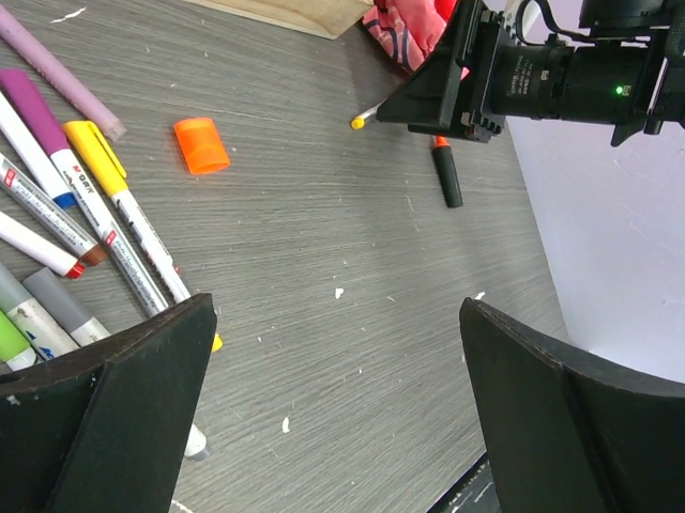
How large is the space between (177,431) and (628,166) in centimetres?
76.3

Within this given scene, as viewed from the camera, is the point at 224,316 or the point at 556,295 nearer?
the point at 224,316

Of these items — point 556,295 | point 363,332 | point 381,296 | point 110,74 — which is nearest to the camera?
point 110,74

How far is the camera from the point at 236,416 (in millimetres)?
243

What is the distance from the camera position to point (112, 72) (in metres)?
0.240

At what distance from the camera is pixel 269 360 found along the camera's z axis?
0.268m

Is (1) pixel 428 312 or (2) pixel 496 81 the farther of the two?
(1) pixel 428 312

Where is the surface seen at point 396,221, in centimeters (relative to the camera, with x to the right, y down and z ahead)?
(5.2, -3.5, 41.0)

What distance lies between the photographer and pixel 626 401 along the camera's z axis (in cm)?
6.4

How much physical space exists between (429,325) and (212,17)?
31.9 centimetres

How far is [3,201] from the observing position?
0.188 metres

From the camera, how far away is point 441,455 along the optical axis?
37.1 cm

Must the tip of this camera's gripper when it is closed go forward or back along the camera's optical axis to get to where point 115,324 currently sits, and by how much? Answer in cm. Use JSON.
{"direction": "forward", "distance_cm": 6.0}

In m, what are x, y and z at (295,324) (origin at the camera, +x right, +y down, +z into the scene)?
(-0.032, 0.046, 0.291)

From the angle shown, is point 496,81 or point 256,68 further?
point 496,81

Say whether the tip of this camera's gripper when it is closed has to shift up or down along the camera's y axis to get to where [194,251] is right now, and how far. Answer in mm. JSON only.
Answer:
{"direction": "up", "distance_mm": 21}

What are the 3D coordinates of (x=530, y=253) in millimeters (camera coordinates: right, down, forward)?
(294, -6, 654)

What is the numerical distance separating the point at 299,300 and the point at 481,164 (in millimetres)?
413

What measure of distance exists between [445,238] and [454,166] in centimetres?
9.4

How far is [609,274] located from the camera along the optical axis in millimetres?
693

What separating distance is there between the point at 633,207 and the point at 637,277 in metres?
0.112

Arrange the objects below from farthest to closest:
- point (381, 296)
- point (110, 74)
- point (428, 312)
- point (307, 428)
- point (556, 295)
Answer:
1. point (556, 295)
2. point (428, 312)
3. point (381, 296)
4. point (307, 428)
5. point (110, 74)

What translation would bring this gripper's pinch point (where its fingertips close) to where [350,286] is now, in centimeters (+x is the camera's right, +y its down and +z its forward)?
(0.9, 0.7, 19.1)

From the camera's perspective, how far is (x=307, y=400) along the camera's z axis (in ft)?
0.926

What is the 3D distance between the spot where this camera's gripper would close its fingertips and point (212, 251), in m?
0.135

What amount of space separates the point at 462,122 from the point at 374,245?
0.130 meters

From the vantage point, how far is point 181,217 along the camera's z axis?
9.81 inches
